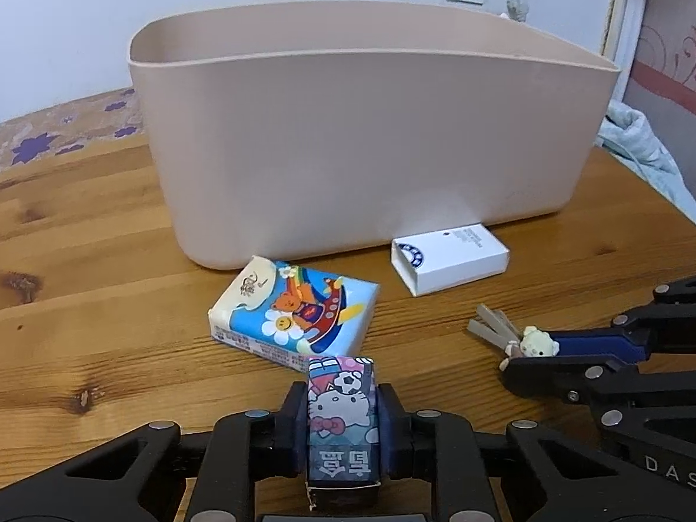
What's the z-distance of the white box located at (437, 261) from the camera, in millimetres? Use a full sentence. In camera coordinates, the white box located at (437, 261) has a depth of 225 millimetres.
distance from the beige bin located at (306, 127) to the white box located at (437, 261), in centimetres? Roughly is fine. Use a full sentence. Taking depth into account, the beige bin located at (306, 127) and the white box located at (437, 261) are 10 centimetres apart.
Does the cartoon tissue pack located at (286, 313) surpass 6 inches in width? nope
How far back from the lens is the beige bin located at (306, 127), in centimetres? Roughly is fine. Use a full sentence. Relative to the camera, the beige bin located at (306, 127) sits at a depth of 17 centimetres.
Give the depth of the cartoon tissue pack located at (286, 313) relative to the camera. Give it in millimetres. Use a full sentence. The cartoon tissue pack located at (286, 313) lies at roughly 182 millimetres from the camera.
